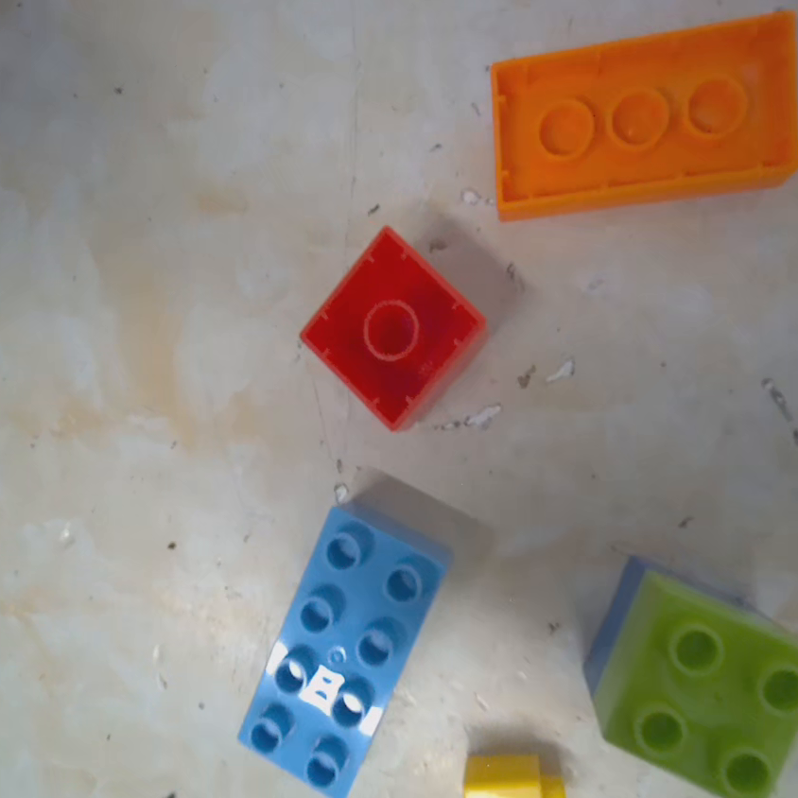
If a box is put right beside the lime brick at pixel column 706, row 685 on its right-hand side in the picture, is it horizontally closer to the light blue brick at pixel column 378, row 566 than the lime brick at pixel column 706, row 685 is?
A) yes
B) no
B)
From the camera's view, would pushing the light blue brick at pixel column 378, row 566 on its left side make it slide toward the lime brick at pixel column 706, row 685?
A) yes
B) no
A)
